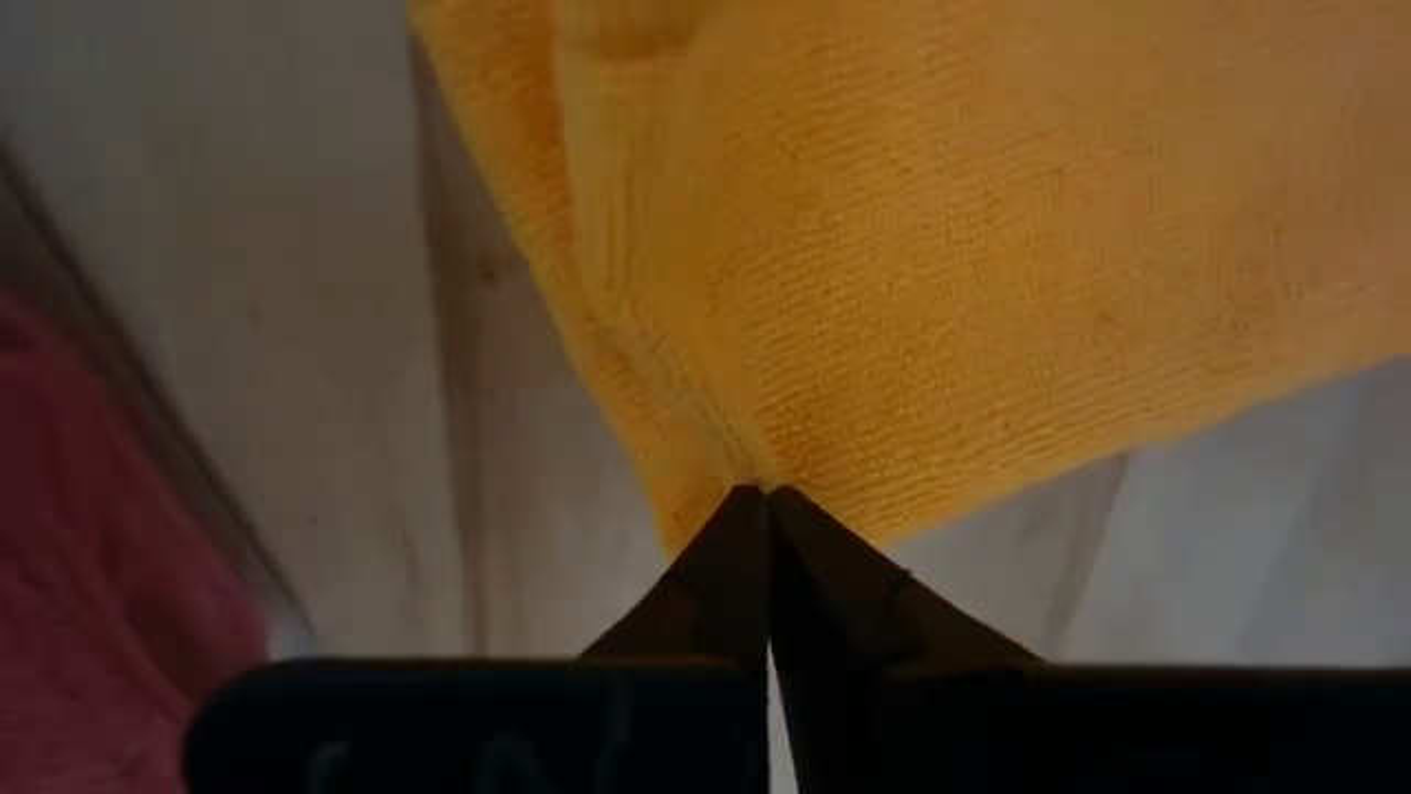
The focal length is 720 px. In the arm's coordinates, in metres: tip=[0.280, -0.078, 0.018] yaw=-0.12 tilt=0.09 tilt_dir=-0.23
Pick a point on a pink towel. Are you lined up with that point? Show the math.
Pink towel: at (128, 618)
Where the gripper would land: (754, 457)
Gap right in the picture ≈ -0.111 m
Gap up in the picture ≈ -0.021 m
Picture right, in the arm's axes = (cos(yaw), sin(yaw)) = (cos(-0.12), sin(-0.12)) = (0.993, -0.120)
Picture up, in the arm's axes = (-sin(yaw), cos(yaw)) = (0.120, 0.993)
Move = gap right * picture right + gap up * picture up = -0.111 * (0.993, -0.120) + (-0.021) * (0.120, 0.993) = (-0.113, -0.008) m
Goal = tip + move = (0.280, -0.078) + (-0.113, -0.008) = (0.167, -0.086) m
Distance to move = sqrt((-0.113)^2 + (-0.008)^2) = 0.113 m
Lined up (within 0.02 m)? 0.113 >= 0.02, so no
